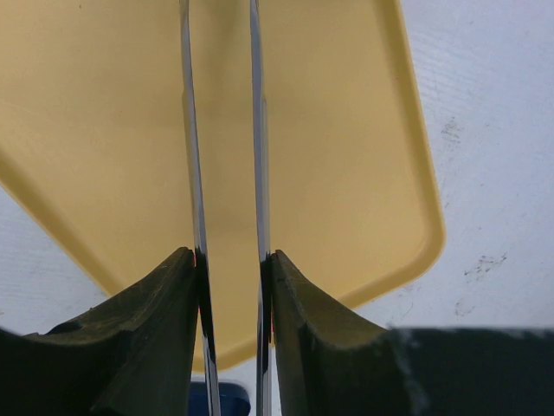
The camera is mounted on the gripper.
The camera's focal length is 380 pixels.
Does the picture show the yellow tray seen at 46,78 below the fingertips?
no
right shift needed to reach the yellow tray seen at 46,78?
no
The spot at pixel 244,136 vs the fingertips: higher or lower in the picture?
higher
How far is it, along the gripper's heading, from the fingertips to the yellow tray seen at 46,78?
8.6 centimetres
